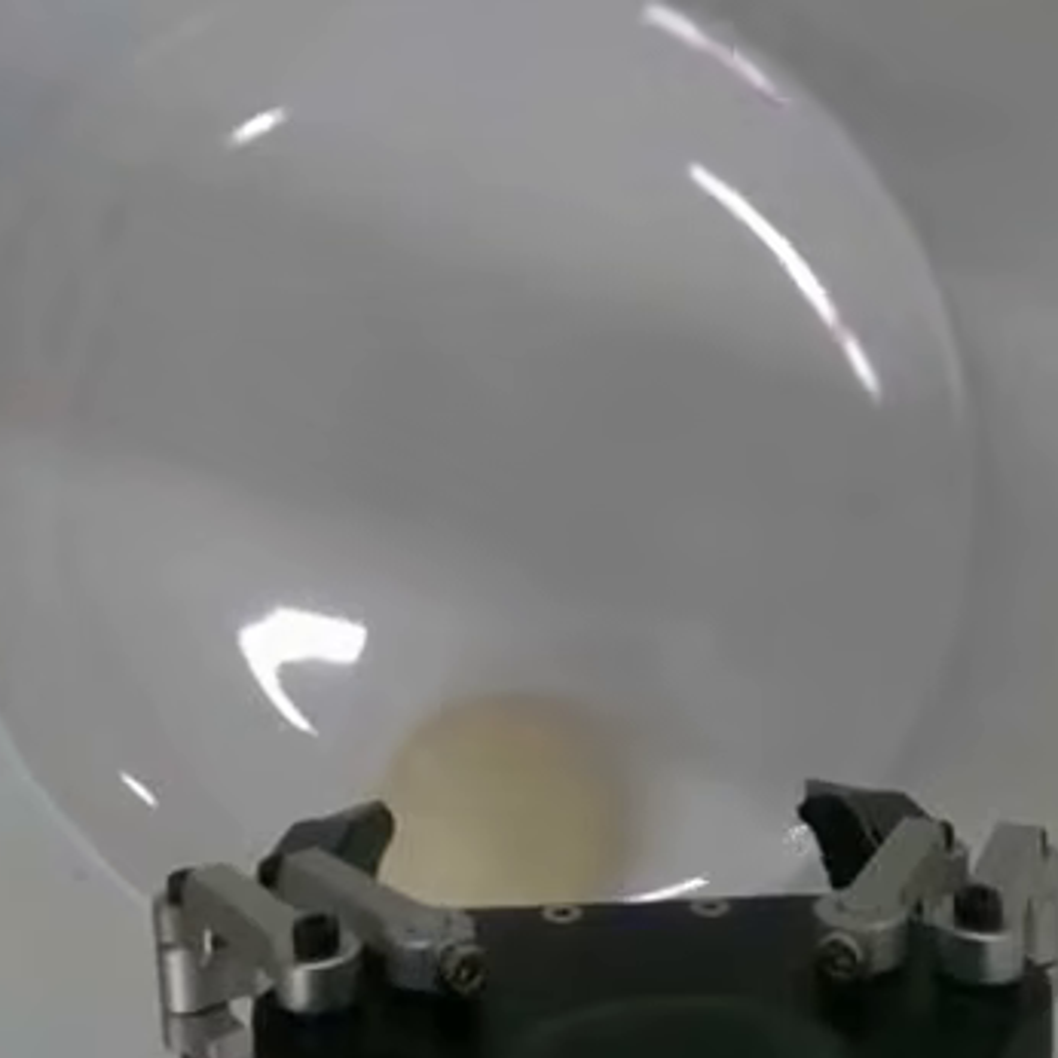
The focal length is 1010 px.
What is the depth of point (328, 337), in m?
0.316
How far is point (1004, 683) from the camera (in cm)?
34.1
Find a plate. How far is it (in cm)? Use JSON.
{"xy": [451, 399], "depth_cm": 32.1}
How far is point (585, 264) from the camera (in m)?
0.318
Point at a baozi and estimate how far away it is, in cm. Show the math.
Location: (515, 790)
Opposite edges: (386, 801), (628, 801)
Span in the image = 628 - 386 = 242 px
Real span ~ 7.8 cm
Depth = focal length * real span / span in the image = 1010 * 7.8 / 242 = 32.6 cm
